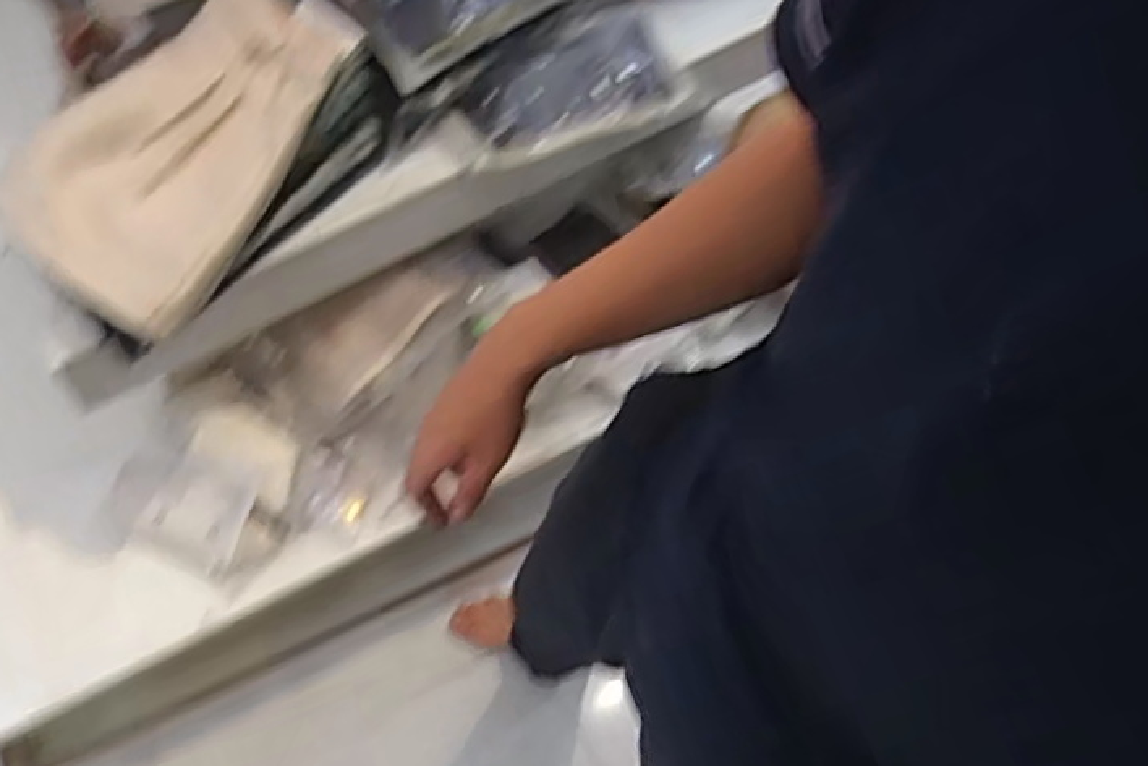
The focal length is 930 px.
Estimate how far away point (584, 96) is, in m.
1.190
